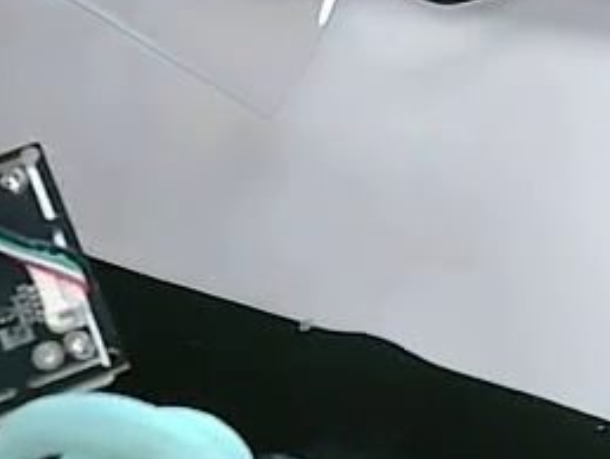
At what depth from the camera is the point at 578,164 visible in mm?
470

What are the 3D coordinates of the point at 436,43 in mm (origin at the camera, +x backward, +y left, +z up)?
(-470, -56, 80)

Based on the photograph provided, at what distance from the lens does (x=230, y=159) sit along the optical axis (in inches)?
23.23

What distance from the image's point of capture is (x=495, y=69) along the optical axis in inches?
18.18

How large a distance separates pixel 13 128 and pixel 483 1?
357 millimetres

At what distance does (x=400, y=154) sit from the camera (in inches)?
20.51

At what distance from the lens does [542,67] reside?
44.8 centimetres

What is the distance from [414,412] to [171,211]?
0.624ft

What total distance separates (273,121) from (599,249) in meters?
0.175

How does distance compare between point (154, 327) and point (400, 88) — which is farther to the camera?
point (154, 327)

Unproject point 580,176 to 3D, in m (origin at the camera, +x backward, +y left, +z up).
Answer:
(-0.472, -0.120, 0.023)

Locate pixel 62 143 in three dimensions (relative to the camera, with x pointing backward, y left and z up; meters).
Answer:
(-0.667, 0.150, 0.053)

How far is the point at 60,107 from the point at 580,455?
358mm

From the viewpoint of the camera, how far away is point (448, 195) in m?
0.521

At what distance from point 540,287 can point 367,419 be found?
12.3 cm

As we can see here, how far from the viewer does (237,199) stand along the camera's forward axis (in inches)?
23.85

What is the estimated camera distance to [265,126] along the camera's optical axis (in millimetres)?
561

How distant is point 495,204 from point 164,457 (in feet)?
1.323

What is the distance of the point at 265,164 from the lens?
1.893 ft
